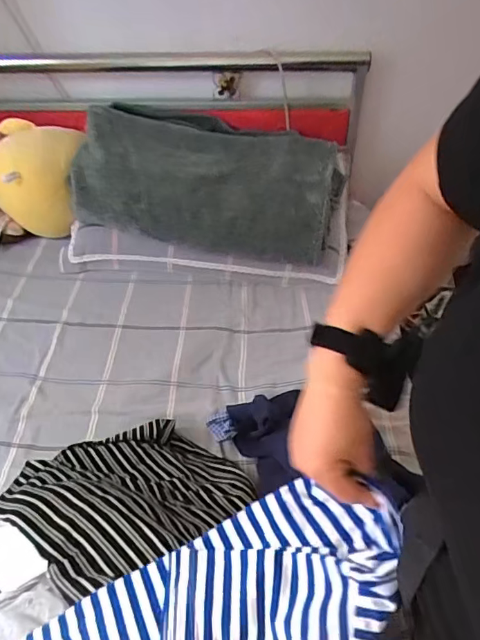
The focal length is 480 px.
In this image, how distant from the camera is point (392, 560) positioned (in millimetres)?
401

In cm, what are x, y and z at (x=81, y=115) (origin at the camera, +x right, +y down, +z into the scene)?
(-42.6, -55.0, 128.1)

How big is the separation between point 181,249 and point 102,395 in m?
0.41

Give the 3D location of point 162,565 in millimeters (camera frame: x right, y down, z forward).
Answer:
(-83, 264, 515)

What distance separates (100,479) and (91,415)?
224 millimetres

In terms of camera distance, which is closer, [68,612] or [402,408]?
[402,408]

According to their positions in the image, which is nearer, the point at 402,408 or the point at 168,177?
the point at 402,408

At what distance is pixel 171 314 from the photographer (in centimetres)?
107.0

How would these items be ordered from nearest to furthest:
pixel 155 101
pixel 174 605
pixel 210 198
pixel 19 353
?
pixel 174 605 → pixel 19 353 → pixel 210 198 → pixel 155 101

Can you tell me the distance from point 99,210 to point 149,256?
157mm

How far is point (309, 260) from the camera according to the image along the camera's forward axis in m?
1.11

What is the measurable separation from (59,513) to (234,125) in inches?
43.60

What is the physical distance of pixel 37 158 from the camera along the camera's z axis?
3.727ft

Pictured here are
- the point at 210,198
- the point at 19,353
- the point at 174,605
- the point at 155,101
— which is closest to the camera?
the point at 174,605

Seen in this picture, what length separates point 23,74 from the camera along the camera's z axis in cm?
126.2

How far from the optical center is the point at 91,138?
1.18 metres

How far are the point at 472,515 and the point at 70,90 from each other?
1392 mm

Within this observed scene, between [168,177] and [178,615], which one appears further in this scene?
[168,177]

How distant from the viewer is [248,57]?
1.24 metres

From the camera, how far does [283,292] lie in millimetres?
1132

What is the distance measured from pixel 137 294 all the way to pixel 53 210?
32.1 centimetres

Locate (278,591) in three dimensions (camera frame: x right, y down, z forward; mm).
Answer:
(37, 263, 462)

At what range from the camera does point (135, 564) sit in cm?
52.3
